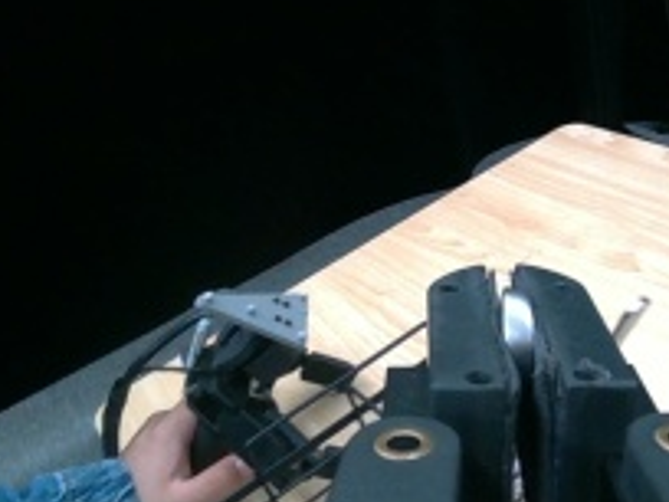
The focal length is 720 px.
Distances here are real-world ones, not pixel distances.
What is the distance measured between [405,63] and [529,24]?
34.3cm

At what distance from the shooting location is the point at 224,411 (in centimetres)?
44.7

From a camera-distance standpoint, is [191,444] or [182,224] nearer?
[191,444]

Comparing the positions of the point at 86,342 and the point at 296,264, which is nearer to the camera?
the point at 86,342

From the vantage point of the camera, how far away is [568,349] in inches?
3.10

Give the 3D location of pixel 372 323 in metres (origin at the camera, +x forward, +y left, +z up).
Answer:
(0.613, -0.034, -0.062)

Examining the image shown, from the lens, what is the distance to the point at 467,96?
1.703 m

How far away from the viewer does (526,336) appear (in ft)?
0.297

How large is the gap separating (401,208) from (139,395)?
4.013 ft

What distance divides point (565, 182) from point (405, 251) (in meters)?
0.182

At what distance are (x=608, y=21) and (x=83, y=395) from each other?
1447 millimetres

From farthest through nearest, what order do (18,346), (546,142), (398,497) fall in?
1. (18,346)
2. (546,142)
3. (398,497)

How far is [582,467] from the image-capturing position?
0.241 ft

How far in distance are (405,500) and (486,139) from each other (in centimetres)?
178.7

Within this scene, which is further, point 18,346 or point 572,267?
point 18,346

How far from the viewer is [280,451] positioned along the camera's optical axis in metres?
0.445

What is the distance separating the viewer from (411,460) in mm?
65

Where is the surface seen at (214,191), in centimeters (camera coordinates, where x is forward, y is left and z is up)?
(156.6, 24.5, 12.4)

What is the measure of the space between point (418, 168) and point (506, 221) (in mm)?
1086

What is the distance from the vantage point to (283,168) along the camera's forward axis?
160.9 cm

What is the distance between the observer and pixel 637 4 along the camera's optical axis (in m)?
1.619

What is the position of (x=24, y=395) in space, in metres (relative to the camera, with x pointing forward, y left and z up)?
(1.578, 0.634, -0.302)

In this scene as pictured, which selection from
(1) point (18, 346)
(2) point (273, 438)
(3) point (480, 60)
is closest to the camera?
(2) point (273, 438)
